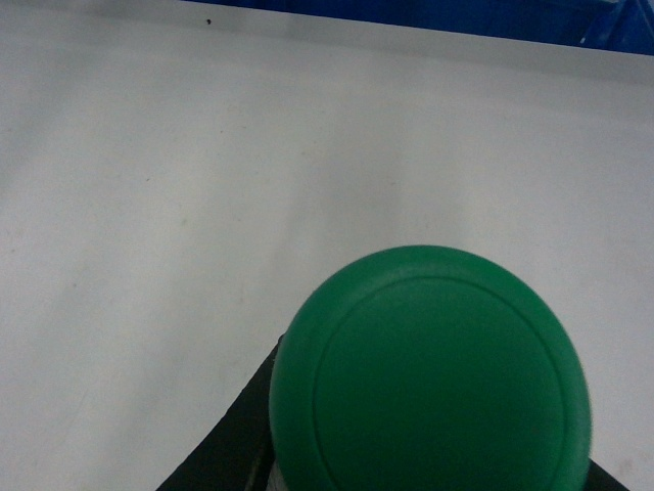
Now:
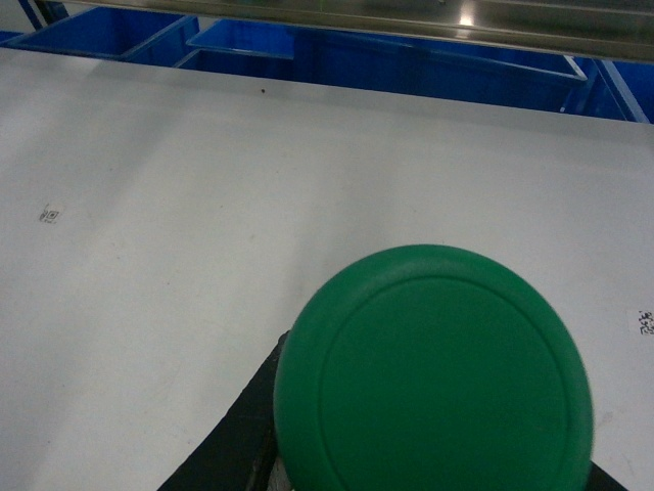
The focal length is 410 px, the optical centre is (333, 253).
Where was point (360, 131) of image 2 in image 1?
[329, 75]
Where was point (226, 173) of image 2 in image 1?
[156, 134]
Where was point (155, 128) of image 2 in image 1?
[69, 73]
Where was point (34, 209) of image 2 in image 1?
out of view
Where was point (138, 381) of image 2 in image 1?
[28, 421]
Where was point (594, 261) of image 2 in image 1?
[617, 250]
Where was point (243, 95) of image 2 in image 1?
[183, 28]
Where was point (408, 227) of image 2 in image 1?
[383, 206]
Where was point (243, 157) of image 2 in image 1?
[179, 112]
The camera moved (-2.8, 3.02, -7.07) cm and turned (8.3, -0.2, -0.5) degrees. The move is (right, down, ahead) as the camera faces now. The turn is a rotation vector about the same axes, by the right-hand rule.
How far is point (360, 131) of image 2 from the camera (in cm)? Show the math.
Same point in image 1: (329, 75)
Lens distortion: small
With the camera's turn undone = (329, 75) rotated by (-8.3, 0.2, 0.5) degrees = (332, 142)
Parallax in x = 332 − 360 = -28 px
Pixels from centre = 332 − 333 = -1 px
Depth = (focal length × move right − pixels from centre × move ahead) ÷ parallax = (410 × (-2.8) − (-1) × (-7.07)) ÷ (-28) = (-1148 − 7.07) ÷ (-28) = -1155.07 ÷ (-28) = 41.3 cm
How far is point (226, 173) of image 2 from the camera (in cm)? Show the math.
Same point in image 1: (156, 134)
Lens distortion: small
With the camera's turn undone = (156, 134) rotated by (-8.3, 0.2, 0.5) degrees = (164, 195)
Parallax in x = 164 − 226 = -62 px
Pixels from centre = 164 − 333 = -169 px
Depth = (focal length × move right − pixels from centre × move ahead) ÷ parallax = (410 × (-2.8) − (-169) × (-7.07)) ÷ (-62) = (-1148 − 1194.83) ÷ (-62) = -2342.83 ÷ (-62) = 37.8 cm
